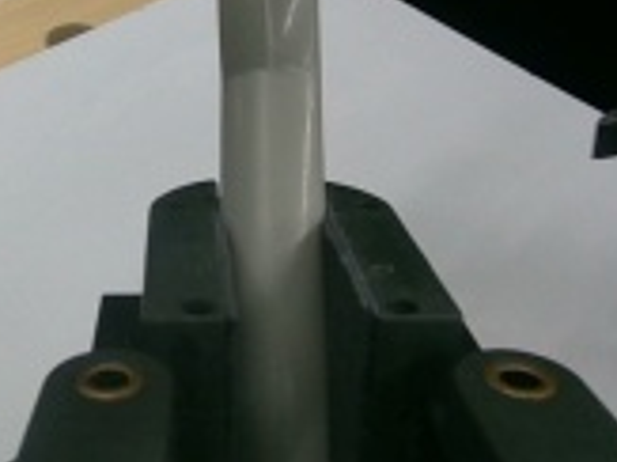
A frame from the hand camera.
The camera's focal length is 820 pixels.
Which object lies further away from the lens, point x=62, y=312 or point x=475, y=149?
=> point x=475, y=149
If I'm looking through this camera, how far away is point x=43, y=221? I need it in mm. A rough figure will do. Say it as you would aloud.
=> four hundred fifty-one millimetres
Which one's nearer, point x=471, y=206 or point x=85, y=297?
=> point x=85, y=297
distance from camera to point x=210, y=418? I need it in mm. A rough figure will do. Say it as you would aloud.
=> eighty millimetres
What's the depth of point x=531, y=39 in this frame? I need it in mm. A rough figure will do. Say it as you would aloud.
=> one thousand one hundred twenty-seven millimetres
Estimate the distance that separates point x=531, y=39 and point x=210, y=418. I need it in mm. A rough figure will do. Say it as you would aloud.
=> one thousand one hundred twenty-four millimetres
